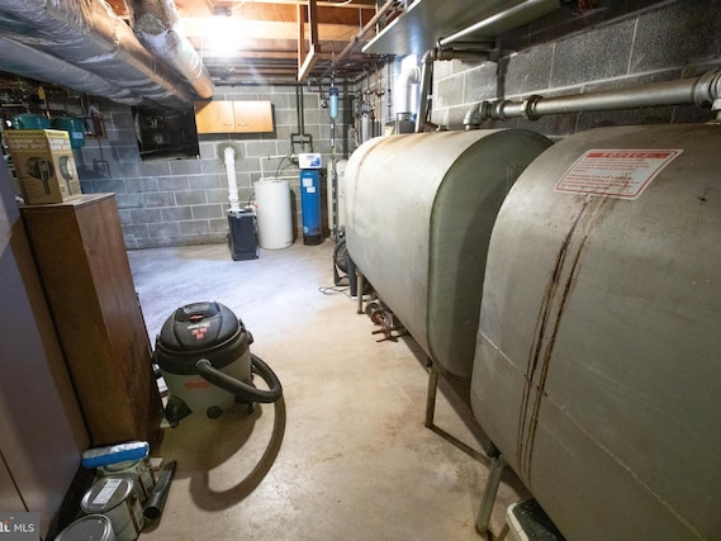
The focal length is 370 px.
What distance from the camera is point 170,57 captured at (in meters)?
2.37

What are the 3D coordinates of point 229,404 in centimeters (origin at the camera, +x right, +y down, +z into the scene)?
(-68, 70, 193)

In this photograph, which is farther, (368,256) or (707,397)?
(368,256)

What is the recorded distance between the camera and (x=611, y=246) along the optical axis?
28.0 inches

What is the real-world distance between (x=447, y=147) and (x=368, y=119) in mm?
3032

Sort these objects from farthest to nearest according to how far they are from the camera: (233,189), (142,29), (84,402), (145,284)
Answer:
(233,189) > (145,284) > (142,29) > (84,402)

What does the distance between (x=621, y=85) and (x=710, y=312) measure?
1.09 metres

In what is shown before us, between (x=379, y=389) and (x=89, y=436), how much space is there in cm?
136

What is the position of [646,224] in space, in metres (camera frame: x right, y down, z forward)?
(0.50, -0.08, 0.66)

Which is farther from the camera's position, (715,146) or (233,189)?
(233,189)

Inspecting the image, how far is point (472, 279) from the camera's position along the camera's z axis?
4.71 ft

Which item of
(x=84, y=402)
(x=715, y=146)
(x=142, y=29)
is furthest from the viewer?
(x=142, y=29)

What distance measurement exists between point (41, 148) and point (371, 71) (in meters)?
3.72

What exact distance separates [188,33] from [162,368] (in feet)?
8.42

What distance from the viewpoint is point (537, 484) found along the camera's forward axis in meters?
0.96

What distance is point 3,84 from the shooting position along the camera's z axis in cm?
354

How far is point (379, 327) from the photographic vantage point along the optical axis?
2.82m

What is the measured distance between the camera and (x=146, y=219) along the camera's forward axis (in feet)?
16.4

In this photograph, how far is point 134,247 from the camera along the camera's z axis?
5.04 m

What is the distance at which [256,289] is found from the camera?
359cm

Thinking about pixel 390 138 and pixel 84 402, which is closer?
pixel 84 402

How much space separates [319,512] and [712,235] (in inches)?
58.3

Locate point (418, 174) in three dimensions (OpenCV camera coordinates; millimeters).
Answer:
(232, -384, 1495)
